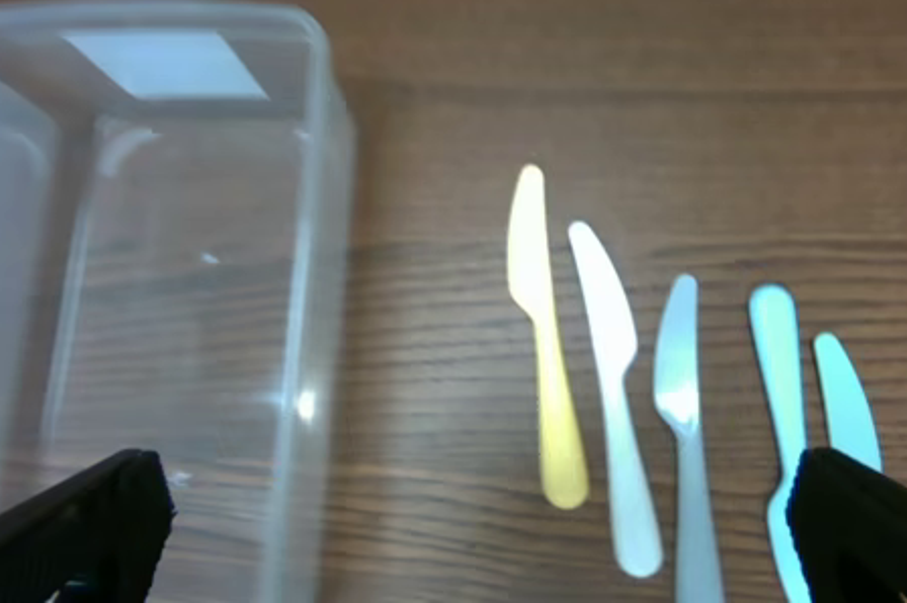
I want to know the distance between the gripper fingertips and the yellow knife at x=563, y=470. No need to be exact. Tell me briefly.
0.25 m.

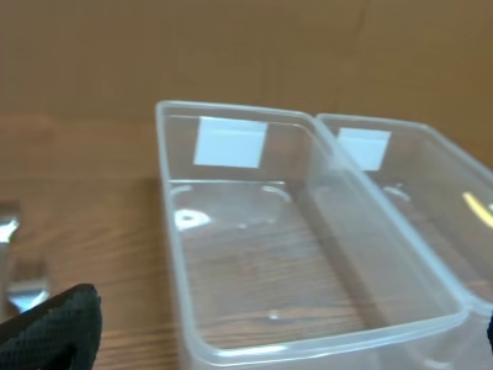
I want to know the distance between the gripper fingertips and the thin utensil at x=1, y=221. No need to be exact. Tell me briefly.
0.36 m.

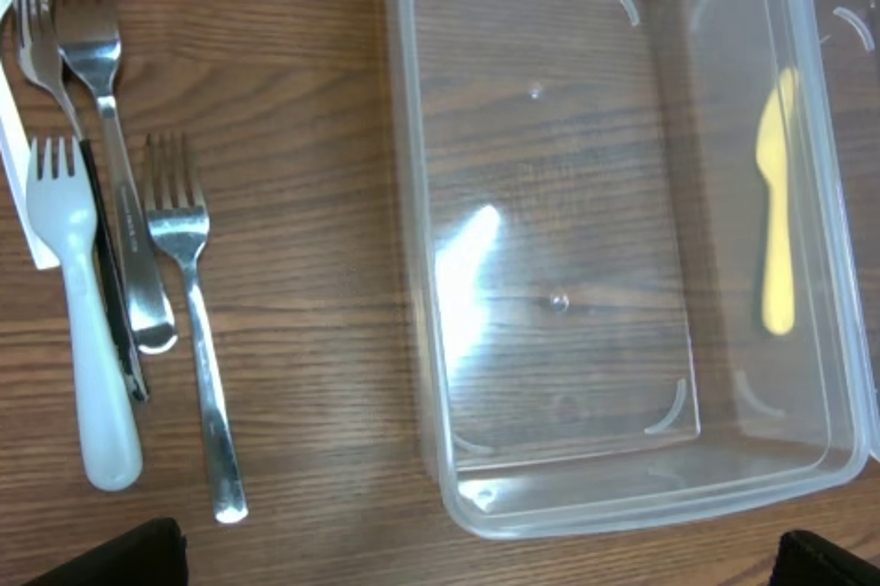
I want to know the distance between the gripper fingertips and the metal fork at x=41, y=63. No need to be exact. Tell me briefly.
0.30 m.

